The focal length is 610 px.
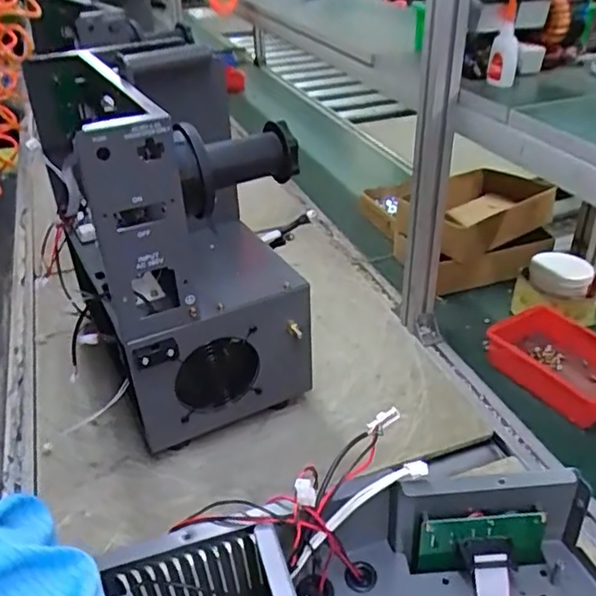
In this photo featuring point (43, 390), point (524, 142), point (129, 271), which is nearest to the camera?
point (129, 271)

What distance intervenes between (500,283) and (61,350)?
802mm

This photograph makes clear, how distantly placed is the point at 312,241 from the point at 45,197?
68.4cm

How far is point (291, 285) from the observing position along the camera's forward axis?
30.07 inches

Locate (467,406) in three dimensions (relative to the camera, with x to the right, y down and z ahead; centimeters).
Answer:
(25.1, 16.0, 89.7)

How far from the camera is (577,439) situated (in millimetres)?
829

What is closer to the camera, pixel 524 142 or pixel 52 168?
pixel 524 142

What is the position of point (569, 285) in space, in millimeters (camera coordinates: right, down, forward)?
(447, -20, 1000)

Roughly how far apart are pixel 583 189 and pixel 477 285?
0.484 meters

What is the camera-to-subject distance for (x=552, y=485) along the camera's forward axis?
467mm

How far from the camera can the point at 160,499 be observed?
762 millimetres

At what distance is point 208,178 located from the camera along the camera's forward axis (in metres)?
0.629

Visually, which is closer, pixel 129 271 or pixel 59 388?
pixel 129 271

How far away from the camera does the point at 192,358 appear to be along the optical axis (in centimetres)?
75.9

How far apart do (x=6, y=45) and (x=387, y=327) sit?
3.209 ft

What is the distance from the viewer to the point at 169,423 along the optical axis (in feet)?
2.509

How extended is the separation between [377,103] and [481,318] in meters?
1.193

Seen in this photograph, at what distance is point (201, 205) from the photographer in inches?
26.30

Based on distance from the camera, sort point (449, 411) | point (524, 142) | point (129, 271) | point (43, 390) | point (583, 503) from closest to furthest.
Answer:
point (583, 503) < point (129, 271) < point (524, 142) < point (449, 411) < point (43, 390)

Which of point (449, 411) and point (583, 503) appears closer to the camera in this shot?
point (583, 503)

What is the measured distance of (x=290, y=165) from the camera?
693mm

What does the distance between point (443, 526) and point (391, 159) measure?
1.343 m

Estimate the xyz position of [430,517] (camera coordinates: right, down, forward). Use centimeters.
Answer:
(10.6, 17.7, 49.0)
